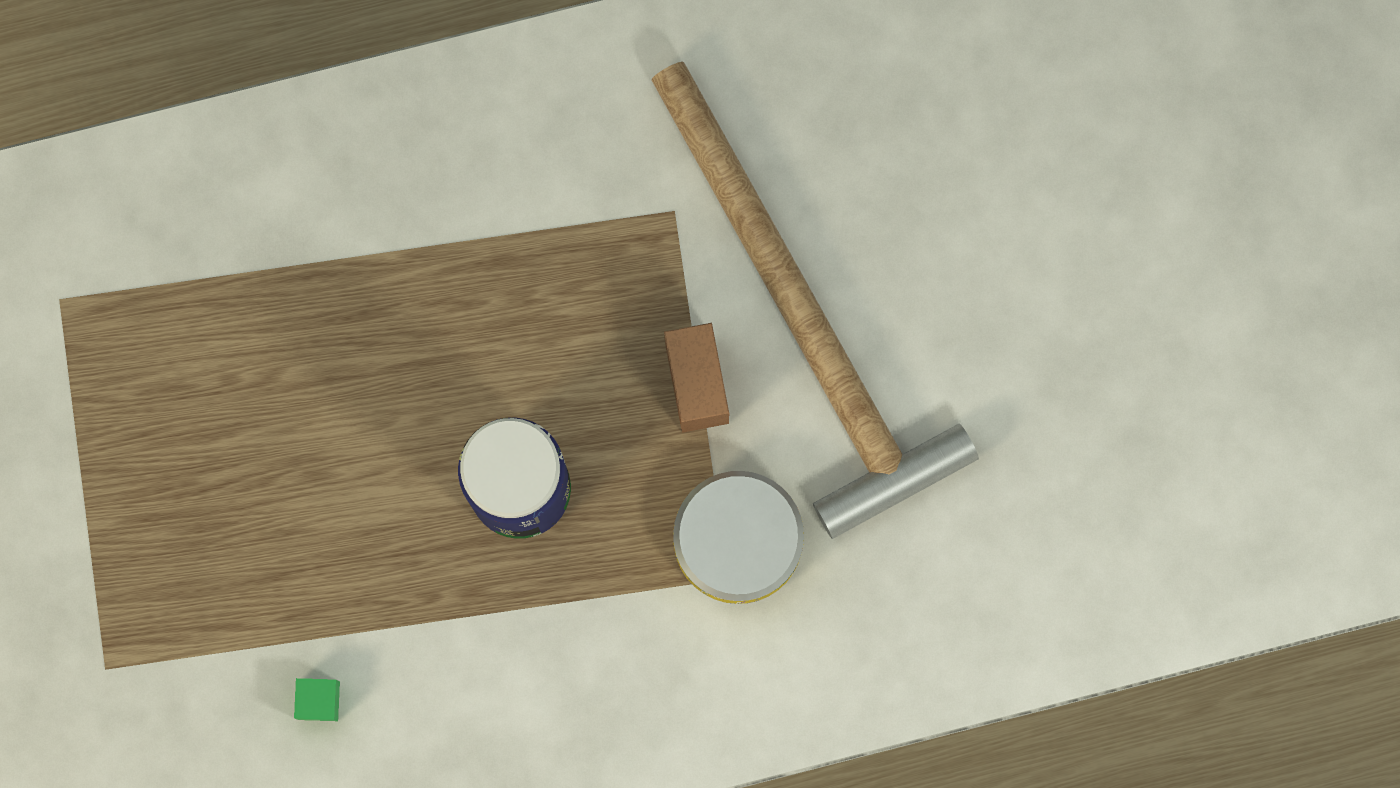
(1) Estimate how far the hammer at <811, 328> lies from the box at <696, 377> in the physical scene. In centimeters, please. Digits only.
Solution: 9
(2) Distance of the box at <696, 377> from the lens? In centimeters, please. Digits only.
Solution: 234
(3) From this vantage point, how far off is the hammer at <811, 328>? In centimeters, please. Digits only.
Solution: 238
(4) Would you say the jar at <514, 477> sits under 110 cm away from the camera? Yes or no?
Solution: no
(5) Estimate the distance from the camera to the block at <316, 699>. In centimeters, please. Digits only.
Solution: 235
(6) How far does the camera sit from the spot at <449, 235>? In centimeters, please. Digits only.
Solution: 241
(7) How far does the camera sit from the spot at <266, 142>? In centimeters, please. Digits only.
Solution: 242
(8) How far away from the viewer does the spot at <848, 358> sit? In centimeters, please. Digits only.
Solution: 239
